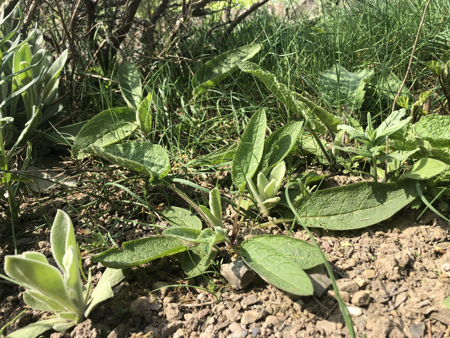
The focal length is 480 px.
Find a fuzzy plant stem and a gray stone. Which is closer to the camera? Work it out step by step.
Fuzzy plant stem: at (323, 151), depth ≈ 58.1 cm
Gray stone: at (238, 274), depth ≈ 47.4 cm
Comparison: 47.4 < 58.1
Closer: gray stone
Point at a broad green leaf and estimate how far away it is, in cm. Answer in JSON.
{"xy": [354, 204], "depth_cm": 51.1}
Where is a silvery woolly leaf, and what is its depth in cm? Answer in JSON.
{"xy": [38, 278], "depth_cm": 42.7}
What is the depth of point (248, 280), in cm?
47.5
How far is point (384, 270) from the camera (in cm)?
46.5
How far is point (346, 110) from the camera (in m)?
0.64
